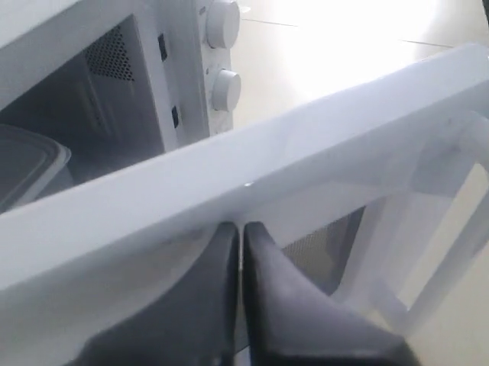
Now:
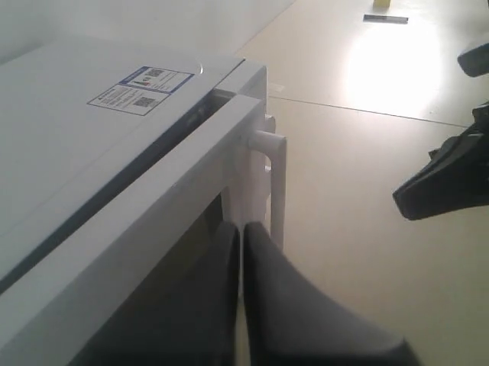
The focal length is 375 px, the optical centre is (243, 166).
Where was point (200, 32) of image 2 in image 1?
out of view
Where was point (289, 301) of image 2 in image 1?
on the gripper
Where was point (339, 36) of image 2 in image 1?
out of view
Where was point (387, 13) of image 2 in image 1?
out of view
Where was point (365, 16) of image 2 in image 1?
out of view
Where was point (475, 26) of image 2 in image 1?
out of view
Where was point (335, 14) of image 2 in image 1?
out of view
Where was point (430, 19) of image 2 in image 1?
out of view
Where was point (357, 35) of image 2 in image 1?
out of view
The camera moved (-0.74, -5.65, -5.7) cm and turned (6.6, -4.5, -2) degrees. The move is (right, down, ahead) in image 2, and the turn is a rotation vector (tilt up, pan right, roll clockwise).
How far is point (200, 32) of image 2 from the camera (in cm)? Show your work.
In image 1: out of view, so can't triangulate
Estimated depth ≈ 86.1 cm
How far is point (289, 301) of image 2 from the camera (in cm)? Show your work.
In image 1: it moves with the camera, so can't triangulate
Estimated depth ≈ 7.1 cm
